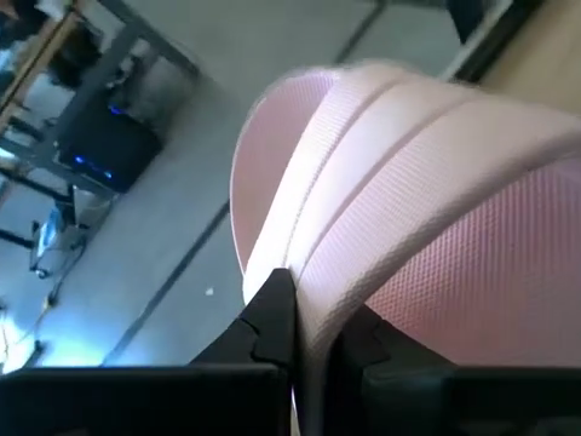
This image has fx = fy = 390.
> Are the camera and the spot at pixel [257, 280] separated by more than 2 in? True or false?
true
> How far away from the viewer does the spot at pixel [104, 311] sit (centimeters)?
248.9 cm
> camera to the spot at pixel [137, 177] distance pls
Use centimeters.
296.1 cm
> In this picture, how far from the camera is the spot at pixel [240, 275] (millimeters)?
1888 mm
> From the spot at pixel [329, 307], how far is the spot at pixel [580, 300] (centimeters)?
10.0 cm
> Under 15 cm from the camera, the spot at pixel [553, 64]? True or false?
false
